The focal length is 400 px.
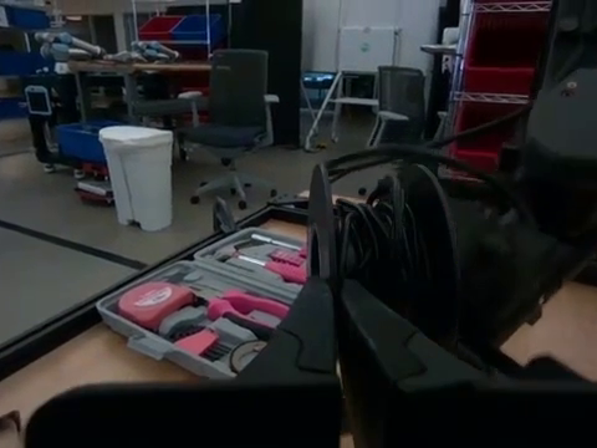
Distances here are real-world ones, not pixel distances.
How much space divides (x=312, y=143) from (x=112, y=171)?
272.3cm

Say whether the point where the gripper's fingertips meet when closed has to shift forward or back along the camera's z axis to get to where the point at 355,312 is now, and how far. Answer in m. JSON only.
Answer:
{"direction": "back", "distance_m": 0.026}

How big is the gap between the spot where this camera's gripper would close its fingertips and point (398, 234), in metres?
0.034

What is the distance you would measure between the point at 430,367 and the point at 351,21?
4926mm

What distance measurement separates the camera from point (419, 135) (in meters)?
3.081

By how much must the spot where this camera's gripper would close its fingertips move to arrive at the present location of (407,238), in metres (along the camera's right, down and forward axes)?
(0.025, -0.015, 0.023)

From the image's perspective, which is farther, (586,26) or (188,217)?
(188,217)

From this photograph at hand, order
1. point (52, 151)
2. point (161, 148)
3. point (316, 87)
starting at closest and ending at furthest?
point (161, 148) → point (52, 151) → point (316, 87)

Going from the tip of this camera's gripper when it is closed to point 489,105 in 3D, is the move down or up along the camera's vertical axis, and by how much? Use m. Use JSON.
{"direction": "up", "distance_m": 0.498}

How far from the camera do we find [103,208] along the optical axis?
290.7cm

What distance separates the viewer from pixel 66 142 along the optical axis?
9.876 ft

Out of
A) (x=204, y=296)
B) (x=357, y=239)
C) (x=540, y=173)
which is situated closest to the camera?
(x=357, y=239)

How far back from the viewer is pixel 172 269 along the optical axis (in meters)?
0.457

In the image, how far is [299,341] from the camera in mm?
70

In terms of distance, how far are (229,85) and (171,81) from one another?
0.791 metres

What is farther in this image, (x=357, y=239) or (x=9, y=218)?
(x=9, y=218)

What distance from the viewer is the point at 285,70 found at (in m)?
4.145

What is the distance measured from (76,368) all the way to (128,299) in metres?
0.076

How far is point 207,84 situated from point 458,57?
2571mm

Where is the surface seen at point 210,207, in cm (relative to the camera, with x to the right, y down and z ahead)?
(-64.6, -12.4, 297.4)

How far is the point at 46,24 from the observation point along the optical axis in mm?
4829

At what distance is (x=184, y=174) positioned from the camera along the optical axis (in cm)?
376.9

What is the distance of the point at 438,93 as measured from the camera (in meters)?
3.324

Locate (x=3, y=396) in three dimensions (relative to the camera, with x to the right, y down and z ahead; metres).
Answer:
(-0.226, 0.132, 0.305)

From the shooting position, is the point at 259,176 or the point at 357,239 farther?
the point at 259,176

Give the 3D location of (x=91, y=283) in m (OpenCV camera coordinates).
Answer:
(-0.996, 0.284, 1.928)

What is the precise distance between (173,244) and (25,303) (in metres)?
0.805
